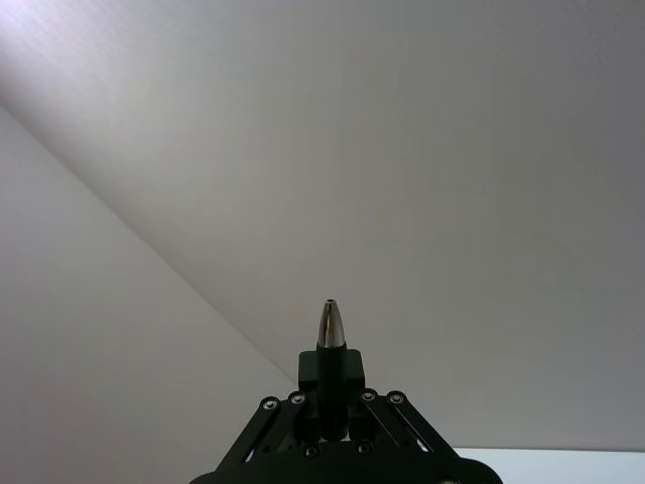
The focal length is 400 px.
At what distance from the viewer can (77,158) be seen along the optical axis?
76.9cm

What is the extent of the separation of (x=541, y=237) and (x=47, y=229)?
2.788 ft

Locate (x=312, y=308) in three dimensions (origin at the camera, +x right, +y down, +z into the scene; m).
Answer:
(-0.011, 0.100, 0.604)

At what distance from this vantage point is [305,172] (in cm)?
41.1

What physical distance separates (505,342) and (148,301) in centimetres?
67.0

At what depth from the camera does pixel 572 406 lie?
397 mm

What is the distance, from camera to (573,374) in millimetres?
367

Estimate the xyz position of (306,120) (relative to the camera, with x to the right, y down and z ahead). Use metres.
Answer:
(-0.012, -0.111, 0.362)

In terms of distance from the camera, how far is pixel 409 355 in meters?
0.523

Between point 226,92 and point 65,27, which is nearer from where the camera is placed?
point 226,92

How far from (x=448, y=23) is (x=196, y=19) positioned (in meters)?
0.241

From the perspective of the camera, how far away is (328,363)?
14.7cm

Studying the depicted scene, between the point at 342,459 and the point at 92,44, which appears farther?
the point at 92,44

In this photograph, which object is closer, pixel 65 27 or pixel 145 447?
pixel 65 27

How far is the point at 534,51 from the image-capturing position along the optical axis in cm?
22.1

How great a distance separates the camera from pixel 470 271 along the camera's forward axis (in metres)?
0.362

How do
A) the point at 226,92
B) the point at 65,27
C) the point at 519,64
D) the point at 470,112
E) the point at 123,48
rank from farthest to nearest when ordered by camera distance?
the point at 65,27, the point at 123,48, the point at 226,92, the point at 470,112, the point at 519,64

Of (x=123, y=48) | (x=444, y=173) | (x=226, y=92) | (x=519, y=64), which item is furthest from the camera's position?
(x=123, y=48)

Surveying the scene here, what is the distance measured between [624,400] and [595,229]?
0.629 ft

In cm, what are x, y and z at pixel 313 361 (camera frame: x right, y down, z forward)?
(-0.2, 4.6, 15.4)

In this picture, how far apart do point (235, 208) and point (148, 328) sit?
1.289 feet

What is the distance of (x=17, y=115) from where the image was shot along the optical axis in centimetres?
81.4

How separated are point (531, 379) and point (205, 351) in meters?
0.613
